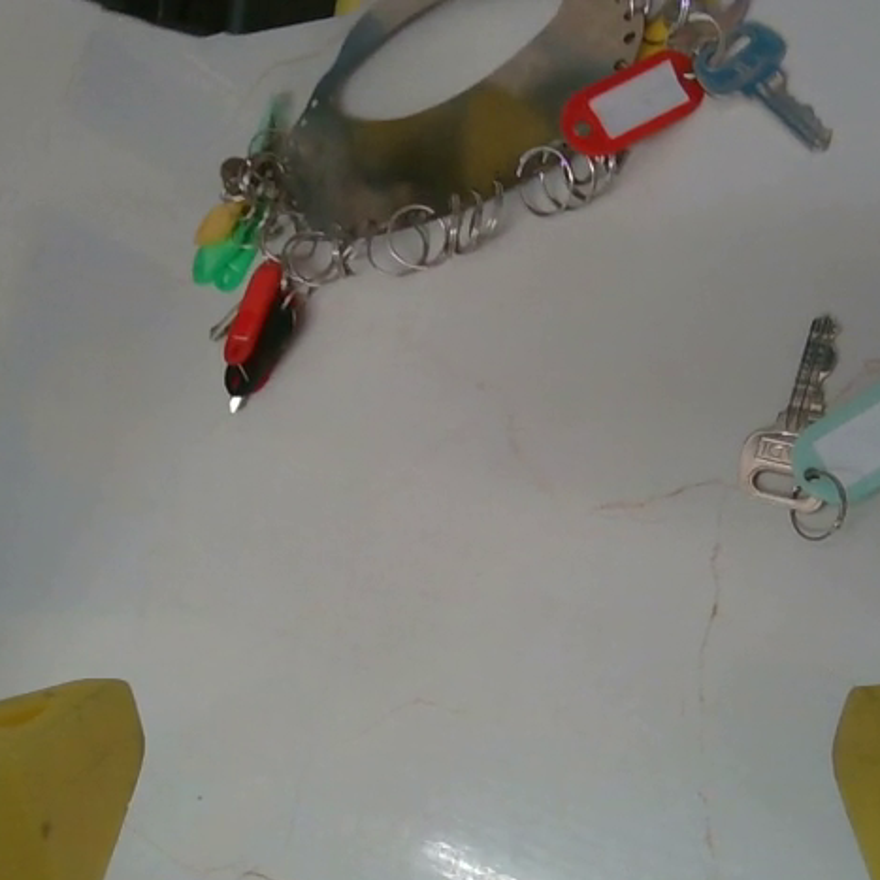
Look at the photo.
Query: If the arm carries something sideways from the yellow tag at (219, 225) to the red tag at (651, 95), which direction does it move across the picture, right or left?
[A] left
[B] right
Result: B
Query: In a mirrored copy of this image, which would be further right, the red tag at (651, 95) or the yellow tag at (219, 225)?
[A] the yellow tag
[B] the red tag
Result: A
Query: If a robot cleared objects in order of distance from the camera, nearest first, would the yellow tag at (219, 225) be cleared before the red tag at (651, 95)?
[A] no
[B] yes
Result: A
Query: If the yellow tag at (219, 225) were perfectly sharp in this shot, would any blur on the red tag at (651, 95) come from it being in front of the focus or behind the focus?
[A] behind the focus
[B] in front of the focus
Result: B
